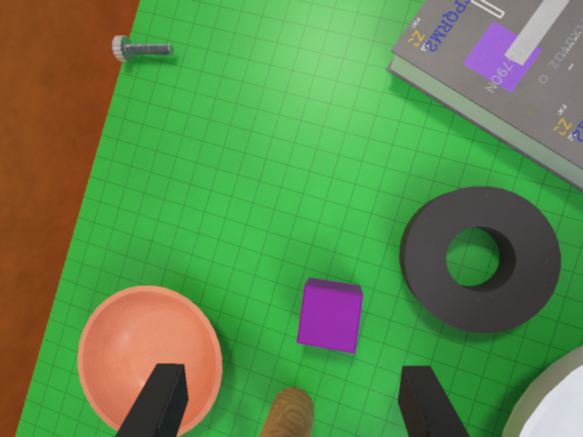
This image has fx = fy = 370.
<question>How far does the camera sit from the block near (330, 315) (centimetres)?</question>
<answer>17.9 centimetres</answer>
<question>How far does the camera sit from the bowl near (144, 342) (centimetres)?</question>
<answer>21.9 centimetres</answer>
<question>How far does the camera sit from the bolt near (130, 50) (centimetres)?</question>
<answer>21.9 centimetres</answer>
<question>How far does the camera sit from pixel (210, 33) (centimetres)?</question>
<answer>22.1 centimetres</answer>
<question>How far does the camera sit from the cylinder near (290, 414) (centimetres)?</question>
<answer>17.9 centimetres</answer>
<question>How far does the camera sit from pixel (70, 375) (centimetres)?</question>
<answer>23.0 centimetres</answer>
